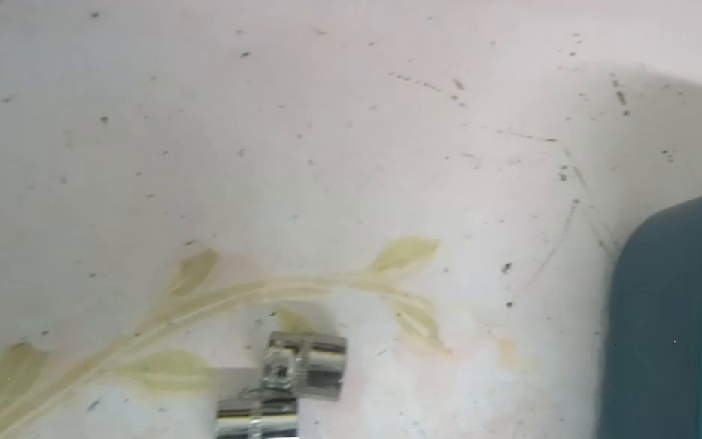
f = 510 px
> If you stretched a string from the spot at [613, 291] straight to the spot at [158, 262], how long would it be? (in centimeters) Tell me briefly.
Looks like 17.6 centimetres.
> If you measured straight from the spot at [40, 346] to the spot at [626, 139] with a ruler, what would you get? (in centimeters) Tell me briefly.
About 23.9 centimetres.
> Of the spot at [574, 86] and the spot at [158, 262], which is a longer way from the camera? Answer in a sentence.
The spot at [574, 86] is more distant.
> What is the distance between the camera and the spot at [626, 139]? (in centimeters) Tell me briefly.
22.0 centimetres from the camera.
> Of the two, the spot at [613, 291] and the spot at [40, 346], which is closest to the camera? Tell me briefly.
Going with the spot at [40, 346].
> Please report the distance between the lens and the spot at [224, 62]. (in centimeters) Answer in a sentence.
I'd estimate 19.4 centimetres.
